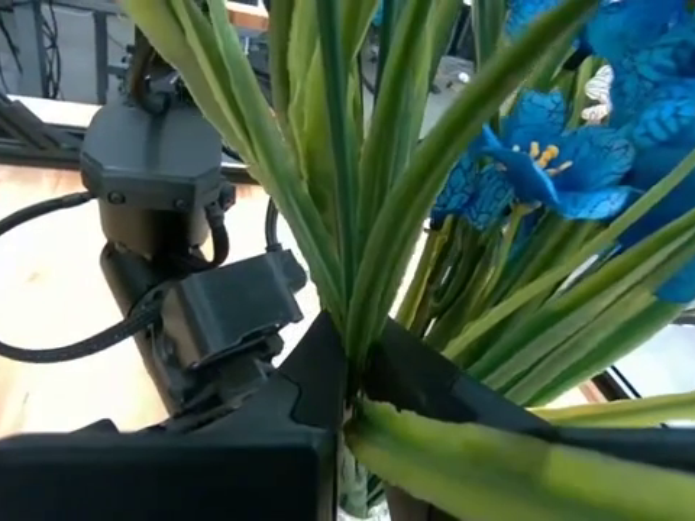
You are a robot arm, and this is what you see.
Which sits in front relative to the camera, the surface at (255, 251) or the surface at (340, 287)?
Answer: The surface at (340, 287)
Given 3.1 cm, is the surface at (426, 400) nearer the camera than that?
Answer: No
Compute the depth difference, the surface at (38, 73) minus the surface at (371, 446). Roughly is fine.
Answer: 133 cm
The surface at (13, 420) further away than the surface at (245, 193)?
Answer: No
how far apart the surface at (245, 193) and the surface at (38, 73)
Roughly is fine.
Answer: 132 cm
Distance between the surface at (255, 251) and the surface at (371, 446) please
Roughly is fine.
Answer: 40 cm
